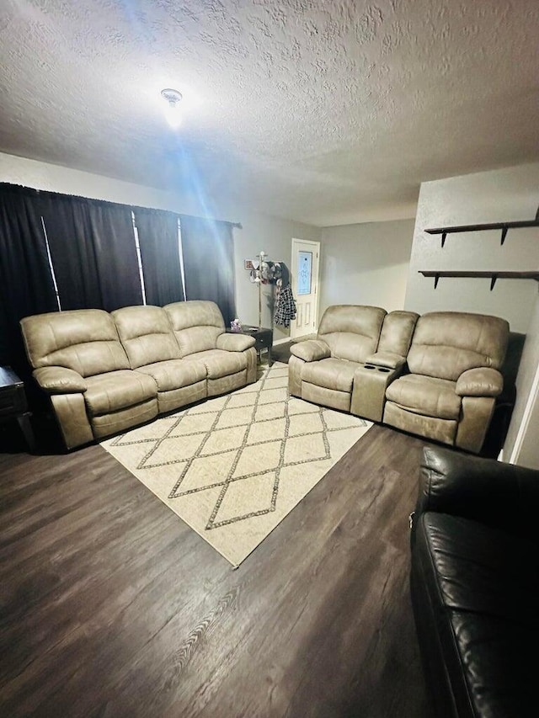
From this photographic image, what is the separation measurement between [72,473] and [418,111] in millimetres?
3329

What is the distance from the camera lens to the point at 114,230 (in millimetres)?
3160

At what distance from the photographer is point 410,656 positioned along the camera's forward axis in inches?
42.8

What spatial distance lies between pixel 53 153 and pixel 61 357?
69.2 inches

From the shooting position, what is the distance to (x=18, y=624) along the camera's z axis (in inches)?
46.6

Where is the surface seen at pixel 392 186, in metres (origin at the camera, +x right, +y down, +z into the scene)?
(1.42, -1.98, 3.27)

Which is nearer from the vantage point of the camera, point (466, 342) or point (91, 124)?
point (91, 124)

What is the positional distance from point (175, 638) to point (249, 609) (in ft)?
1.01

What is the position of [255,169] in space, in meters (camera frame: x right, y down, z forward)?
(-0.13, -1.83, 2.75)

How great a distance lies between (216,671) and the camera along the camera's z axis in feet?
3.45

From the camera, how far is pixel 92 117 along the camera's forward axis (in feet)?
6.06

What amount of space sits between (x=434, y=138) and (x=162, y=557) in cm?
324

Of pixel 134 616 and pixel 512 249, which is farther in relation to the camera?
pixel 512 249

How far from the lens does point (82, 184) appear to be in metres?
2.92

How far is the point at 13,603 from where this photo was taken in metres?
1.26

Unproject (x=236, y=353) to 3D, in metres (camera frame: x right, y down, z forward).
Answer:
(-0.41, -0.06, 3.50)

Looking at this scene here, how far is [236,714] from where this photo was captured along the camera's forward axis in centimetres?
95

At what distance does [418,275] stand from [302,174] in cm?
175

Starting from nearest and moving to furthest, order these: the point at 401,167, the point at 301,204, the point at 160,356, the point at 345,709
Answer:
the point at 345,709, the point at 401,167, the point at 160,356, the point at 301,204

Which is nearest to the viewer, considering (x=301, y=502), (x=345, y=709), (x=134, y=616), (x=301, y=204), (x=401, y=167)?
(x=345, y=709)

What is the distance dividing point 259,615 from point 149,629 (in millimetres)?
457

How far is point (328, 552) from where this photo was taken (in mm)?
1497

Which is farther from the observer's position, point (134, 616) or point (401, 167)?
point (401, 167)
